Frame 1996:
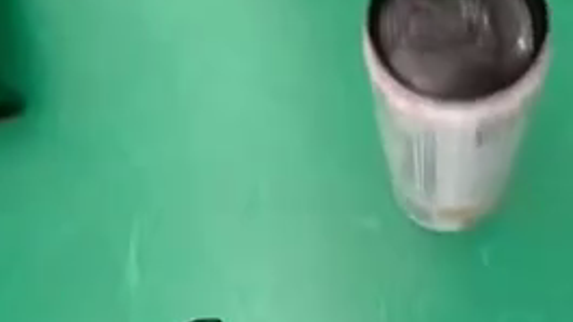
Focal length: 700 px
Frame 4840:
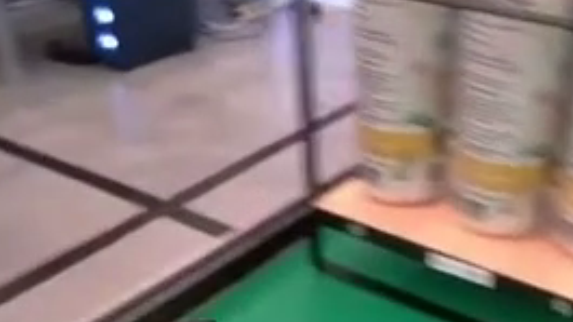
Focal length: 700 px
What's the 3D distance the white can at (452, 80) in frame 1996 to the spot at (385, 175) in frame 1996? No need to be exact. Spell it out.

Fifteen centimetres.

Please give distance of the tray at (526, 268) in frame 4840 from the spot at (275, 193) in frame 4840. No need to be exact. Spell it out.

One hundred seventy-four centimetres.

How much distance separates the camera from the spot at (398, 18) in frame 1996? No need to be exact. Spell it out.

Twenty-one centimetres.

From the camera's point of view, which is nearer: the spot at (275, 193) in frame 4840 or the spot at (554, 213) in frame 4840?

The spot at (554, 213) in frame 4840.

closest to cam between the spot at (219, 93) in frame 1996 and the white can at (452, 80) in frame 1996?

The white can at (452, 80) in frame 1996.

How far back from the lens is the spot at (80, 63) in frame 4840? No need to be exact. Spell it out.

Three hundred thirty-six centimetres.

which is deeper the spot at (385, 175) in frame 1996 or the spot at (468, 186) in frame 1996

The spot at (385, 175) in frame 1996.

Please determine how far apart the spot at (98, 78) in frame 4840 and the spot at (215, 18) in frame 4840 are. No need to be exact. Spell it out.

Eighty-one centimetres.

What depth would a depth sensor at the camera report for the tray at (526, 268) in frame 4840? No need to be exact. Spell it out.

Thirty-six centimetres.

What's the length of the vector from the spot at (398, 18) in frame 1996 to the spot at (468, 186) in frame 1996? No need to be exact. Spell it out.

Eight centimetres.

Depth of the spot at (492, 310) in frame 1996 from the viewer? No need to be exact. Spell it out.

Thirty-two centimetres.

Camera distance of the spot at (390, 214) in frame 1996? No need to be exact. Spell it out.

Thirty-five centimetres.

